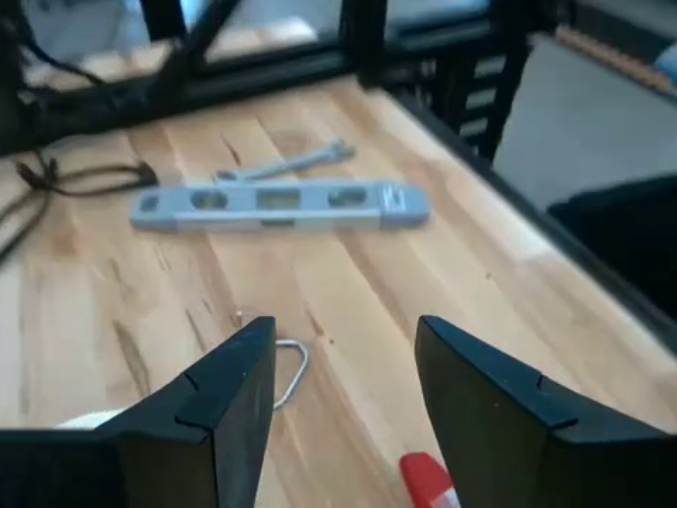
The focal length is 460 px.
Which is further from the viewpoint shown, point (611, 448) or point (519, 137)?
point (519, 137)

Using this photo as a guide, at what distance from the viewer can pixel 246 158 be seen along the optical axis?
1.339 feet

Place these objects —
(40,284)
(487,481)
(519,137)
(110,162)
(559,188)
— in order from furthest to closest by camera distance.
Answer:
(519,137)
(559,188)
(110,162)
(40,284)
(487,481)

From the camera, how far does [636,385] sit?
26.8 centimetres

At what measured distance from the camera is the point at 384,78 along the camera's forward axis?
1.685 feet

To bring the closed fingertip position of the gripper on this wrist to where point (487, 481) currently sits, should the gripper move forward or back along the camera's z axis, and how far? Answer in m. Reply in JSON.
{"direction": "back", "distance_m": 0.033}

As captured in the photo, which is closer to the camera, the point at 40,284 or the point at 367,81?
the point at 40,284

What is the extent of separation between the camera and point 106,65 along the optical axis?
51.5 centimetres

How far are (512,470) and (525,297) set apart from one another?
0.259 metres

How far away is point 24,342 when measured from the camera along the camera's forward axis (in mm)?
273

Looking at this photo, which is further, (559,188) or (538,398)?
(559,188)

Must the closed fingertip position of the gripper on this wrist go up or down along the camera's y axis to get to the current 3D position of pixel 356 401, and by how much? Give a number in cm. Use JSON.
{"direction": "down", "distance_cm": 6.2}

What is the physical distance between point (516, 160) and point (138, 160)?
1.687m

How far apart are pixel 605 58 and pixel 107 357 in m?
2.783

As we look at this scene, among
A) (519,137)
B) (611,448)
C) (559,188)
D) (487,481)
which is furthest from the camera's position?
(519,137)

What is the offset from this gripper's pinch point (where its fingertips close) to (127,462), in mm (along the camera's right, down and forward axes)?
(-21, -3, -74)

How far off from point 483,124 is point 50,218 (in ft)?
1.817

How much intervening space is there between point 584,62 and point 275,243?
2628mm

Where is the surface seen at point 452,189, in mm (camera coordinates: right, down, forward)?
(93, -53, 386)

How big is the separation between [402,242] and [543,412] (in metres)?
0.281

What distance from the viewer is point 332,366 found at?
0.887 feet

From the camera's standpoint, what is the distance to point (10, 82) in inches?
14.83

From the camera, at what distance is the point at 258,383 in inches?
3.15

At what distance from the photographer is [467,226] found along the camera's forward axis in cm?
35.5

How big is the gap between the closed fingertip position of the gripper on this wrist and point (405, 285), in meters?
0.208

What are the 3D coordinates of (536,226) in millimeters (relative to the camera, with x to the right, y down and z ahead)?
(150, -21, 357)

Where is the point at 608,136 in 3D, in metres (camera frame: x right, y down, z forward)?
(1.111, -0.486, 1.943)
